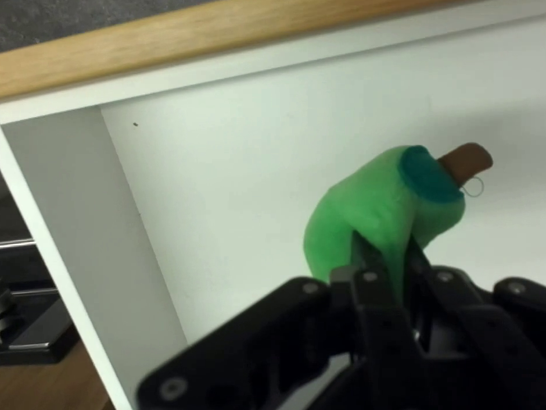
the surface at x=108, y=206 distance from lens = 13 inches
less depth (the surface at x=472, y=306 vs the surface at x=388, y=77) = the surface at x=472, y=306
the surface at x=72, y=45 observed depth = 7 inches
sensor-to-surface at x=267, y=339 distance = 4 inches
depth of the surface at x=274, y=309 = 4 inches
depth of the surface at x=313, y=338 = 5 inches
